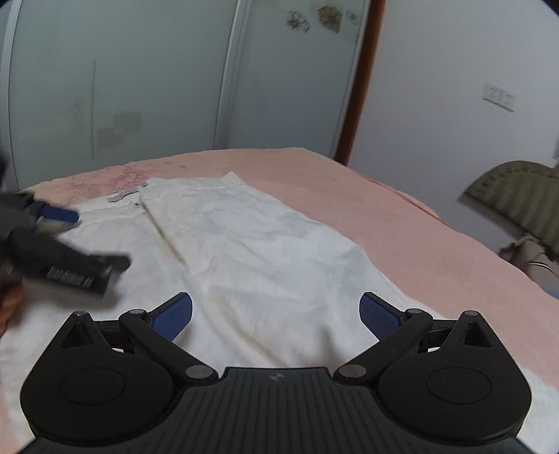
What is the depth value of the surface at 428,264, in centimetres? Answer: 36.0 cm
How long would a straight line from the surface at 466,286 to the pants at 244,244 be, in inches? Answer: 13.4 in
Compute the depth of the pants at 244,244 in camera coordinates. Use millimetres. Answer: 260 mm
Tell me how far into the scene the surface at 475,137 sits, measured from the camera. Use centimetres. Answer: 95.6 cm
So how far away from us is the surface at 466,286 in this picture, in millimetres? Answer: 328 mm
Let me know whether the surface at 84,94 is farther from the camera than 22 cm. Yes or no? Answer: Yes
